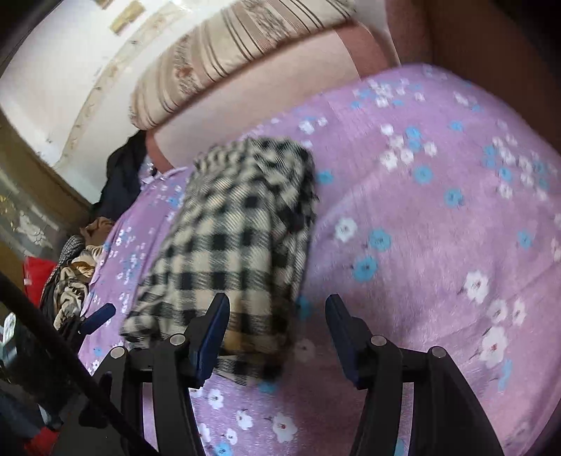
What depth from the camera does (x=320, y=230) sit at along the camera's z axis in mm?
239

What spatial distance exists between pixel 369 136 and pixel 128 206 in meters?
0.760

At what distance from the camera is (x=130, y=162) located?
0.718 metres

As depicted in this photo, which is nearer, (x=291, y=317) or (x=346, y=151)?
(x=291, y=317)

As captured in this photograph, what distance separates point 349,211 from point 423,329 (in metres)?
0.148

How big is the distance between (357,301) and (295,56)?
57.4 centimetres

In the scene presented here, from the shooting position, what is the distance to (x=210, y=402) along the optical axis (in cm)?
17.7

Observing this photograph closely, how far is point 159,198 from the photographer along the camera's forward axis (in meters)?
0.599

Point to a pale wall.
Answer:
(70,63)

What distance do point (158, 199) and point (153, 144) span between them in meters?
0.213

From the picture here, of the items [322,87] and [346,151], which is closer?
[346,151]

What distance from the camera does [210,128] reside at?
21.77 inches

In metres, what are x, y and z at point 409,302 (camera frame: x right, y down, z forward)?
(0.111, 0.052, 0.151)

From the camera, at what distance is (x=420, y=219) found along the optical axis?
0.183 m

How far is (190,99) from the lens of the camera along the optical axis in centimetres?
48.8

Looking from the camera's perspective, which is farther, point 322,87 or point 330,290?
point 322,87

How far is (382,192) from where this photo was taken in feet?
0.732

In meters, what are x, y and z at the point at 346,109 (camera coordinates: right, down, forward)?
(0.144, -0.271, 0.372)
